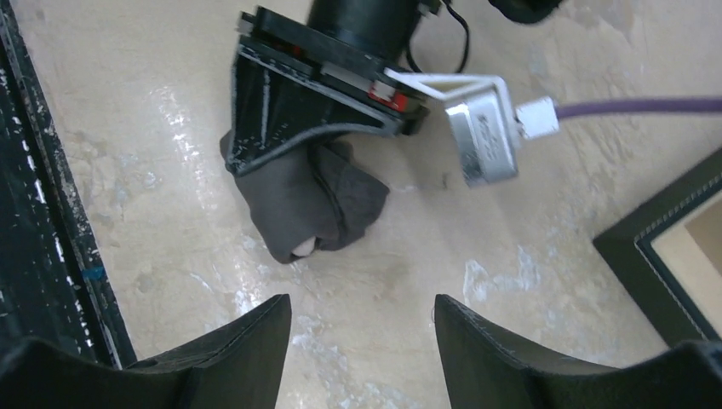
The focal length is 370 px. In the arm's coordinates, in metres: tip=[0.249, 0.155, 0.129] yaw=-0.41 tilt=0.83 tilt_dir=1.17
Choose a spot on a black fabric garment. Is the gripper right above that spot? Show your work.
Black fabric garment: pixel (314, 198)
Spot straight below the gripper: (362, 275)
Error right in the image: about -0.030 m
Error up in the image: about 0.050 m
Image right, in the arm's axes = (cos(yaw), sin(yaw)) = (cos(-0.41), sin(-0.41)) = (0.917, -0.399)
Image up, in the arm's axes = (-sin(yaw), cos(yaw)) = (0.399, 0.917)
Move = error right * image right + error up * image up = -0.030 * (0.917, -0.399) + 0.050 * (0.399, 0.917) = (-0.008, 0.058) m
New position = tip + move = (0.249, 0.155) + (-0.008, 0.058) = (0.241, 0.213) m
Length of the move = sqrt((-0.008)^2 + 0.058^2) = 0.059 m
Lined up (within 0.02 m)? 0.059 >= 0.02, so no
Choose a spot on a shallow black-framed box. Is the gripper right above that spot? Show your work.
Shallow black-framed box: pixel (680, 285)
Spot straight below the gripper: (362, 275)
Error right in the image: about 0.193 m
Error up in the image: about -0.003 m
Image right, in the arm's axes = (cos(yaw), sin(yaw)) = (cos(-0.41), sin(-0.41)) = (0.917, -0.399)
Image up, in the arm's axes = (-sin(yaw), cos(yaw)) = (0.399, 0.917)
Move = error right * image right + error up * image up = 0.193 * (0.917, -0.399) + (-0.003) * (0.399, 0.917) = (0.176, -0.080) m
New position = tip + move = (0.249, 0.155) + (0.176, -0.080) = (0.425, 0.075) m
Length of the move = sqrt(0.176^2 + (-0.080)^2) = 0.193 m
Lined up (within 0.02 m)? 0.193 >= 0.02, so no
